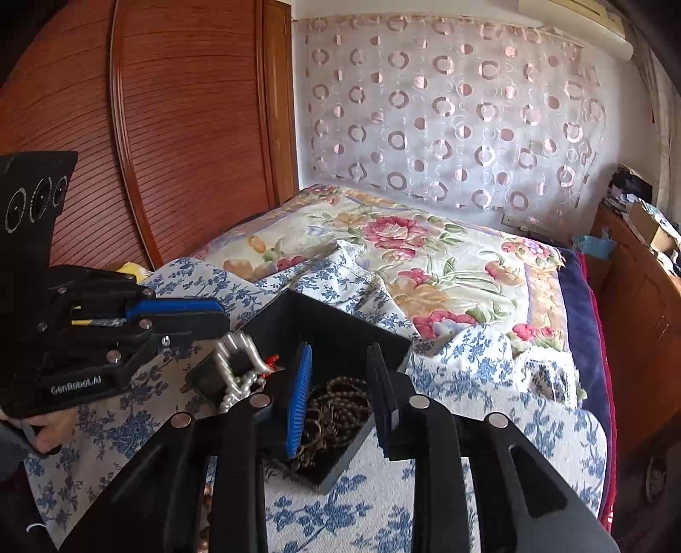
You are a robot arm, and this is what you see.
Am I right that pixel (269, 425) is closer to the camera than pixel (166, 357), or not?
[A] No [B] Yes
=> B
Which is further off, pixel (467, 133) or pixel (161, 277)?
[A] pixel (467, 133) [B] pixel (161, 277)
=> A
How far away does pixel (486, 348) sit from the point where this was shot?
[A] 48.3 cm [B] 426.7 cm [C] 206.4 cm [D] 99.8 cm
=> A
